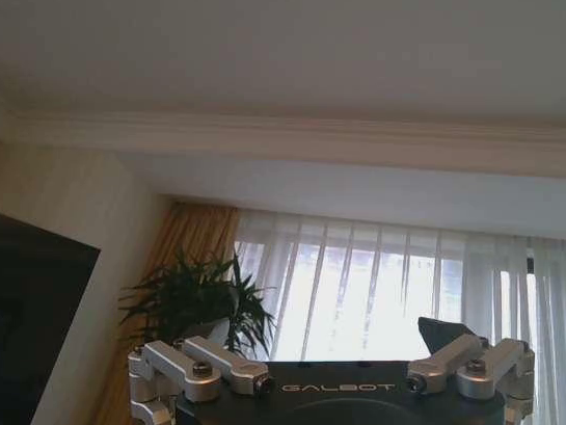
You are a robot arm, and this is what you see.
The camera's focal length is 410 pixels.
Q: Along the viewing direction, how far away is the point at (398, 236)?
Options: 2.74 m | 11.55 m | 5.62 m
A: 2.74 m
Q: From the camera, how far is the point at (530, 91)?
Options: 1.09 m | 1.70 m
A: 1.70 m
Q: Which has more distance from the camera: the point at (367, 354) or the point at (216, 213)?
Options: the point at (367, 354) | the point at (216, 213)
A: the point at (216, 213)
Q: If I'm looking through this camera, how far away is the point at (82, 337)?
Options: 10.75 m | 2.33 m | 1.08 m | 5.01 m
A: 2.33 m
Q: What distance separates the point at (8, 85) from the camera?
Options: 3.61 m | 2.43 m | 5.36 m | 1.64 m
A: 2.43 m
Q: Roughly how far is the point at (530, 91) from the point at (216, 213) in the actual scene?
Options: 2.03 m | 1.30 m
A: 2.03 m
